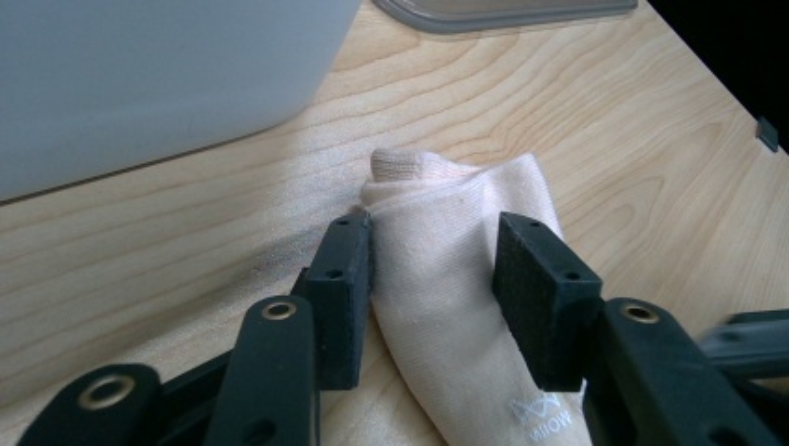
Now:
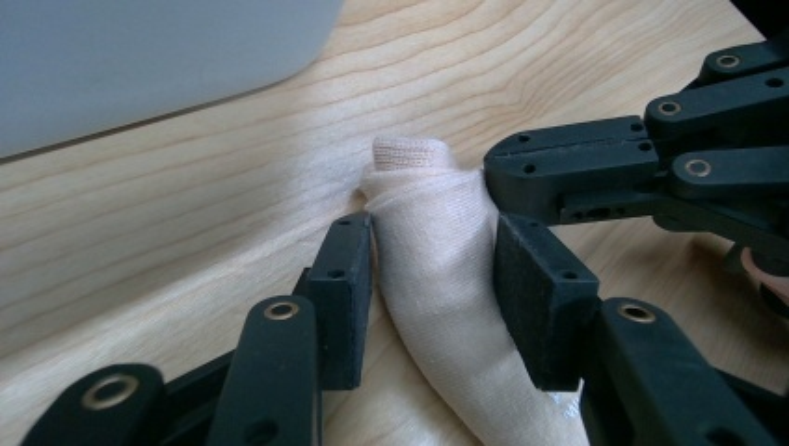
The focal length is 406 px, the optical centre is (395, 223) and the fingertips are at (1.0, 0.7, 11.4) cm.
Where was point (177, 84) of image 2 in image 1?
[165, 134]
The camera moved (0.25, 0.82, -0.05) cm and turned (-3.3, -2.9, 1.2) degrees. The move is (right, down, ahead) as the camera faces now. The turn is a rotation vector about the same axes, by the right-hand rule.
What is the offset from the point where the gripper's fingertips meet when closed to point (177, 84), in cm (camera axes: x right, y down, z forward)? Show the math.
Same point in image 1: (165, 134)
Lens distortion: small
With the camera's turn undone = (165, 134) rotated by (3.3, 2.9, -1.2) degrees = (186, 117)
Shift in y = 117 - 84 = 33 px
Pixels from centre = 117 - 223 = -106 px
Depth = (focal length * move down - pixels from centre * move ahead) / shift = (406 * 0.82 - (-106) * (-0.05)) / 33 = (332.92 - 5.3) / 33 = 327.62 / 33 = 9.9 cm
Right of the camera = (x - centre x) * depth / focal length = (177 - 395) * 9.9 / 406 = -5.3 cm
Down from the camera = (y - centre y) * depth / focal length = (84 - 223) * 9.9 / 406 = -3.4 cm
Offset = (right, down, depth) - fingertips = (-5.3, -3.4, 9.9) - (1.0, 0.7, 11.4) = (-6.3, -4.1, -1.5) cm
Between the fingers? no
